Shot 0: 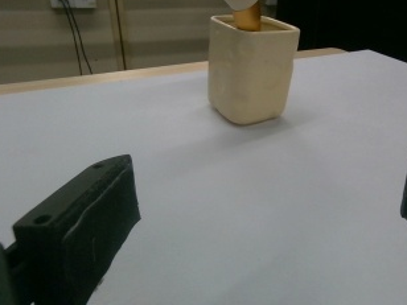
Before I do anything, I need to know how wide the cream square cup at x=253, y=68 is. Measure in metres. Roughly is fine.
~0.10 meters
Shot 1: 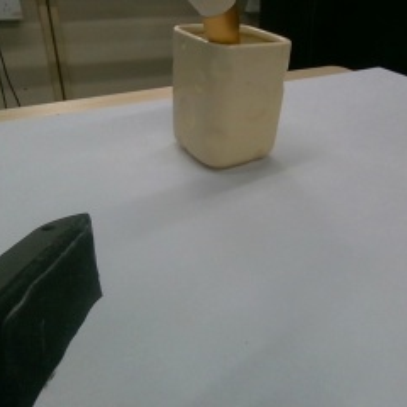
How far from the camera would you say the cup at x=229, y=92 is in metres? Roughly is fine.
~0.29 meters
